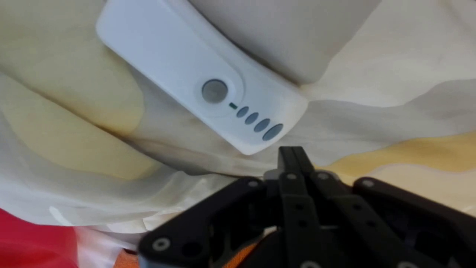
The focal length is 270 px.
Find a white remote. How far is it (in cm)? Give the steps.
Pixel: (163, 52)
Opposite edges: (173, 97), (222, 35)
Apparent size = sqrt((222 - 173)^2 + (97 - 35)^2) = 79 px
Physical size: about 4.5 cm
Depth = focal length * physical size / apparent size = 270 * 4.5 / 79 = 15.4 cm
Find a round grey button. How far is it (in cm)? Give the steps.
Pixel: (214, 91)
Opposite edges: (201, 91), (227, 91)
Apparent size = 227 - 201 = 26 px
Physical size: about 1.5 cm
Depth = focal length * physical size / apparent size = 270 * 1.5 / 26 = 15.6 cm
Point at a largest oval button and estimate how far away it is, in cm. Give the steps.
Pixel: (273, 131)
Opposite edges: (263, 140), (282, 124)
Apparent size = sqrt((282 - 263)^2 + (140 - 124)^2) = 25 px
Physical size: about 1.7 cm
Depth = focal length * physical size / apparent size = 270 * 1.7 / 25 = 18.4 cm
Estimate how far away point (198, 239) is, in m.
0.088
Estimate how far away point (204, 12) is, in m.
0.147
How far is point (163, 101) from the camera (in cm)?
17.6
